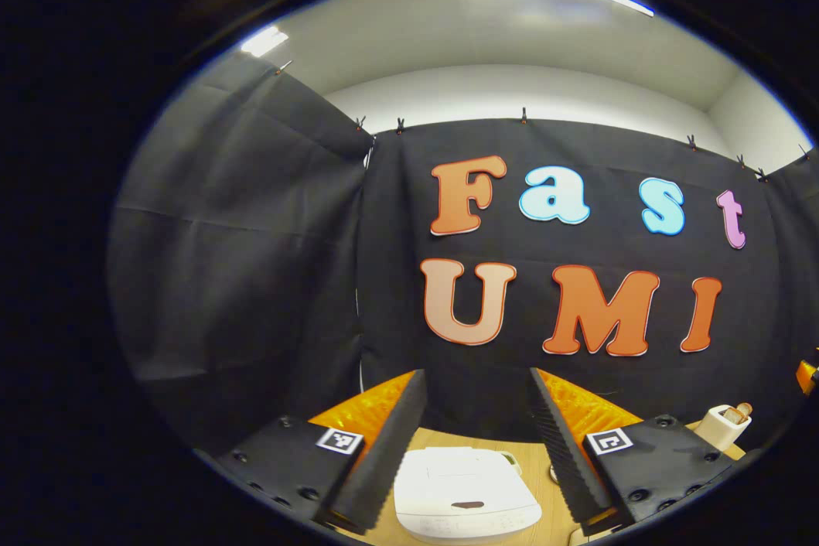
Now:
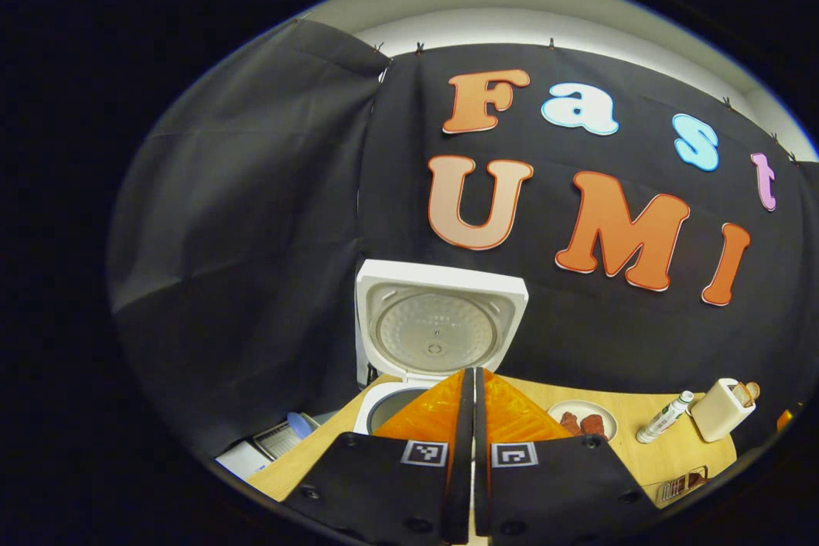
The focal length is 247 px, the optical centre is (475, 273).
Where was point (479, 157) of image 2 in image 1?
[467, 260]
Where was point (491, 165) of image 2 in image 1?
[478, 269]
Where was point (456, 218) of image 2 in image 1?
[451, 318]
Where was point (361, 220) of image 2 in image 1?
[360, 316]
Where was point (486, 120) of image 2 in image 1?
[469, 220]
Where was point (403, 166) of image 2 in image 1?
[395, 264]
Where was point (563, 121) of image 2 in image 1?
[539, 214]
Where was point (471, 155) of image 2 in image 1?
[459, 258]
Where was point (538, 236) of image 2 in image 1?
[525, 328]
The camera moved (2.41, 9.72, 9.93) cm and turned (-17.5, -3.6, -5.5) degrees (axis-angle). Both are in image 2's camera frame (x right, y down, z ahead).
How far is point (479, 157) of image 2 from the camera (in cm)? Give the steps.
Match in image 1: (467, 260)
Lens distortion: too large to triangulate
Estimated depth ≈ 66.8 cm
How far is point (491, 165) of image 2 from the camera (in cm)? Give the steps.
Match in image 1: (478, 269)
Lens distortion: too large to triangulate
Estimated depth ≈ 65.6 cm
